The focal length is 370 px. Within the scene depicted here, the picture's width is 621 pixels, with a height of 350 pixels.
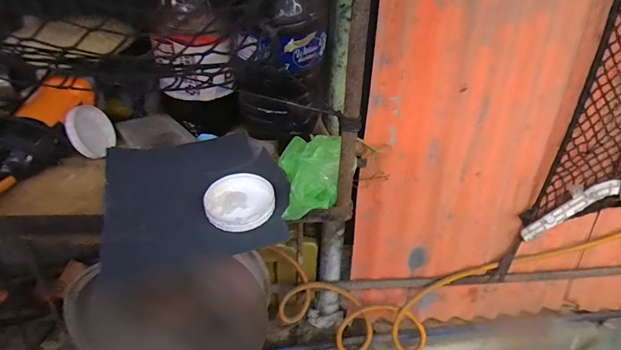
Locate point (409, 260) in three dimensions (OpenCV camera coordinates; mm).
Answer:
(277, 239, 1033)

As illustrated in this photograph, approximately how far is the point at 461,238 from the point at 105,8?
0.971 meters

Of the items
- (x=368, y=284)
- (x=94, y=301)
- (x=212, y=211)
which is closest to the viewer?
(x=212, y=211)

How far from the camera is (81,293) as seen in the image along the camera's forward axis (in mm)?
721

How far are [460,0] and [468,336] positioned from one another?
2.941 ft

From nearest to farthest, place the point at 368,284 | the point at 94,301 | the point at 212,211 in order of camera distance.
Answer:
the point at 212,211 < the point at 94,301 < the point at 368,284

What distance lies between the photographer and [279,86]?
2.439 feet

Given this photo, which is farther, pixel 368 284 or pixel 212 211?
pixel 368 284

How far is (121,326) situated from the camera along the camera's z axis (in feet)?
2.621

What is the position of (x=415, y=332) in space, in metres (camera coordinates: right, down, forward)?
(0.297, 0.446, 1.048)

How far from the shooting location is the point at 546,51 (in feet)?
2.718

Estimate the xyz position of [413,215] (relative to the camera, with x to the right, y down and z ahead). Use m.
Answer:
(0.271, 0.106, 0.982)

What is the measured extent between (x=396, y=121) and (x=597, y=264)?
77.8 cm

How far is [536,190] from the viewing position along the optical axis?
3.164ft

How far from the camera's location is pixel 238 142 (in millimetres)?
662

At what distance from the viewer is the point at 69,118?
0.645 meters

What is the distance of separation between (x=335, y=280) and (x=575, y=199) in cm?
65.5

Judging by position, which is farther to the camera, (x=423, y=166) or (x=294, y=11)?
(x=423, y=166)

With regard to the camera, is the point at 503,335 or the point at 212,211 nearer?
the point at 212,211

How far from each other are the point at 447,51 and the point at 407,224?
1.447 ft

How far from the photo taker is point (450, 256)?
103.5 cm

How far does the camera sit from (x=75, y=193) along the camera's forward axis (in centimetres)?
62.7

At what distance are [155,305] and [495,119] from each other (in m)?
0.879
